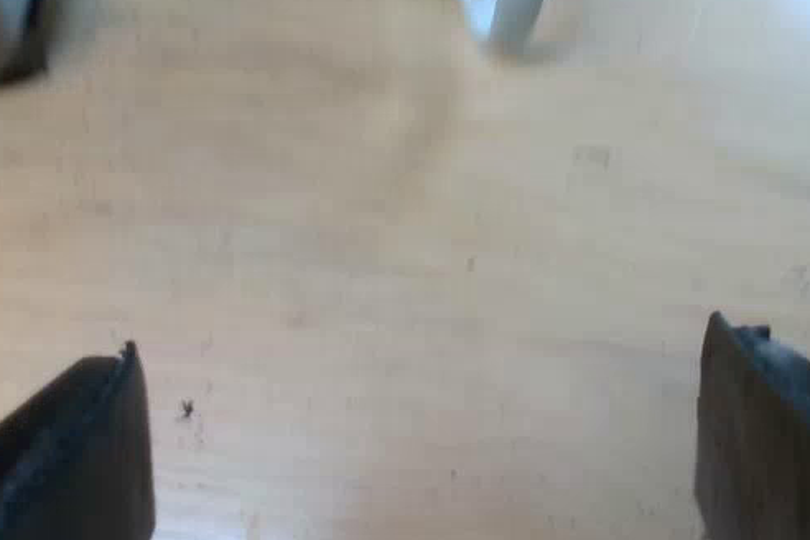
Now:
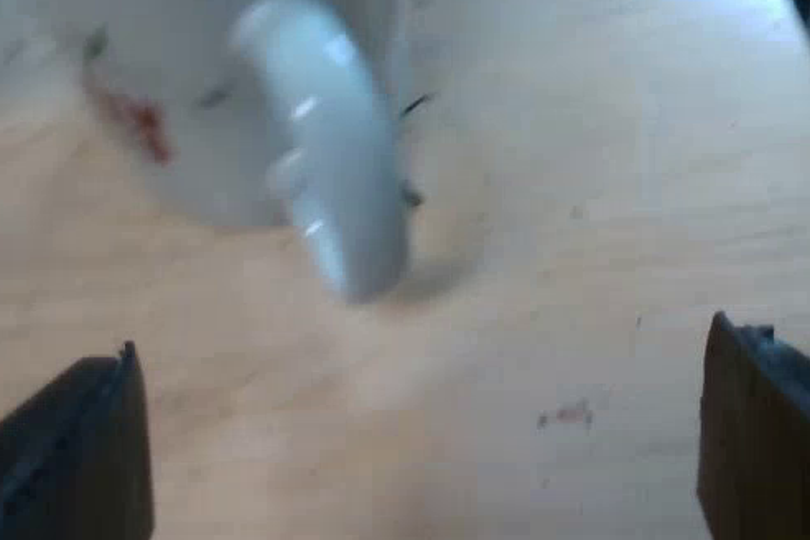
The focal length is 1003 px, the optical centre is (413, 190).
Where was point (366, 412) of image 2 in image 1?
[471, 120]
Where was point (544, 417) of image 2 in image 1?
[578, 154]
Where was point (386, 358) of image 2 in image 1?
[491, 93]
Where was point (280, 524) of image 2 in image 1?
[404, 166]
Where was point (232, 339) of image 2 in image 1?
[398, 54]
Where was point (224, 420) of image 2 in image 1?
[382, 99]
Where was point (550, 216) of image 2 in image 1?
[622, 39]
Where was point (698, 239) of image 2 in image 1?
[711, 81]
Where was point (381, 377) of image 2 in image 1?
[485, 104]
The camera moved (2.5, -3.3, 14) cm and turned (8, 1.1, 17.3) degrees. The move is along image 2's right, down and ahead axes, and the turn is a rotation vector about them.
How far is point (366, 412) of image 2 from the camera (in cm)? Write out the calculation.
Match in image 1: (471, 120)
Lens distortion: small
Without the rotation = (471, 120) rotated by (-8, -1.1, -17.3) degrees = (450, 247)
Parallax in y = 247 − 412 = -165 px
Pixels from centre = 247 − 190 = 57 px
Depth = (focal length × move down − pixels from centre × move ahead) / parallax = (1003 × (-3.3) − 57 × 14) / (-165) = (-3309.9 − 798) / (-165) = -4107.9 / (-165) = 24.9 cm
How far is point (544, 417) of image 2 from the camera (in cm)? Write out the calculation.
Match in image 1: (578, 154)
Lens distortion: small
Without the rotation = (578, 154) rotated by (-8, -1.1, -17.3) degrees = (562, 248)
Parallax in y = 248 − 417 = -169 px
Pixels from centre = 248 − 190 = 58 px
Depth = (focal length × move down − pixels from centre × move ahead) / parallax = (1003 × (-3.3) − 58 × 14) / (-169) = (-3309.9 − 812) / (-169) = -4121.9 / (-169) = 24.4 cm
